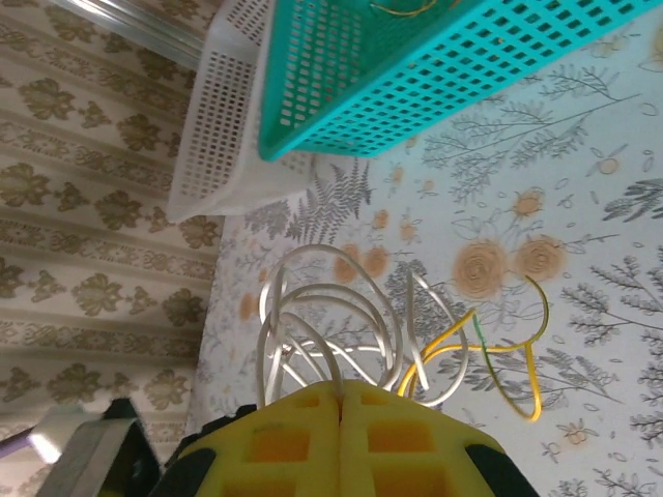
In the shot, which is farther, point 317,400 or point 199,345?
point 199,345

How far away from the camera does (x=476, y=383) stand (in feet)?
0.853

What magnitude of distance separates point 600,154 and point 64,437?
0.302 metres

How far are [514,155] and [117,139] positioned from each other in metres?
0.641

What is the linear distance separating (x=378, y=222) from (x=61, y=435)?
0.909 feet

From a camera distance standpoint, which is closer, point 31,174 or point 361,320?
point 361,320

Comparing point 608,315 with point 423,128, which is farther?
point 423,128

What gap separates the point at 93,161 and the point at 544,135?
2.160 ft

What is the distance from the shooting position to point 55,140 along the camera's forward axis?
621 mm

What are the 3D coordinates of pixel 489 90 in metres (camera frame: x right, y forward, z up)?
(0.111, 0.288, 0.113)

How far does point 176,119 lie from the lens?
0.736 meters

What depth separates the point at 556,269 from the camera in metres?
0.235

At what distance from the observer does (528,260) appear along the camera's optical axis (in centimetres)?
25.0

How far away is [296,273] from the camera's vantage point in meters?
0.468

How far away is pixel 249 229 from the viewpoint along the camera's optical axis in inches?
23.77

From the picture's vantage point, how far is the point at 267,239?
0.548 metres

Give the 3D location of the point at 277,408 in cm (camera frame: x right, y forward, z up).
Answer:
(-1.1, 7.7, -3.1)
